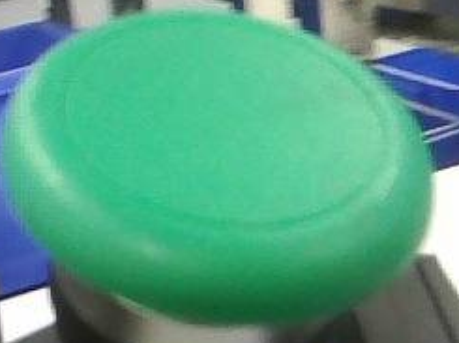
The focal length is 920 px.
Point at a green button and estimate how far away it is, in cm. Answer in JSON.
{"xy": [207, 162], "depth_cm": 7.4}
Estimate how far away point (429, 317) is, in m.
0.10
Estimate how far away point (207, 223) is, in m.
0.07
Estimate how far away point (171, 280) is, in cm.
6.8
